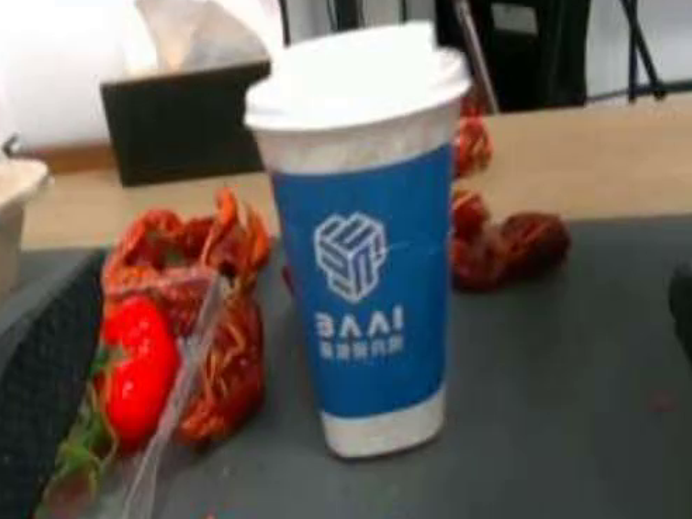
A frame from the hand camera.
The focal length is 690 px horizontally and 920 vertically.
The cup at pixel (364, 236) sits 258 millimeters from the camera.
Along the camera's viewing axis, the point at (412, 463) is 289 millimeters out.
The scene depth at the point at (168, 518) is 276 millimeters.
The point at (293, 162) is at a depth of 251 millimeters.
Of the point at (94, 303) and the point at (280, 343), the one sitting further away is the point at (280, 343).
The range from the camera to the point at (582, 224) is 448 millimeters.
Measured in 3D, the distance from the cup at pixel (364, 236) to the point at (582, 224) is 241 millimeters.
The point at (168, 287) is at a depth of 387 millimeters.
